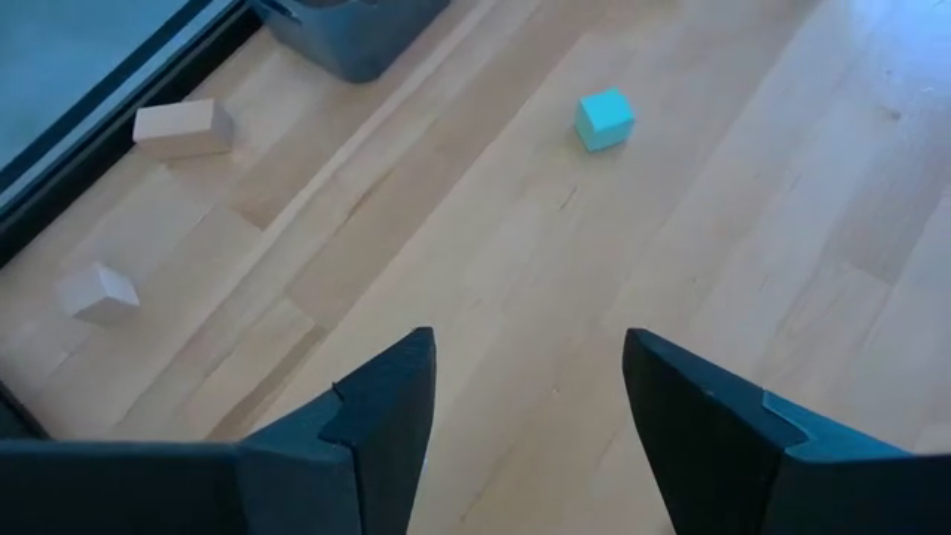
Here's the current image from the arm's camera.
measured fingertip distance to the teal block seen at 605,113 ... 28.0 centimetres
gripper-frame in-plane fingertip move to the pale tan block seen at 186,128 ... 23.2 centimetres to the left; 3.4 centimetres up
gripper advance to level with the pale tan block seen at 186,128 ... 27.7 centimetres
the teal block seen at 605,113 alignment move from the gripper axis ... 7.9 centimetres to the right; 4.5 centimetres up
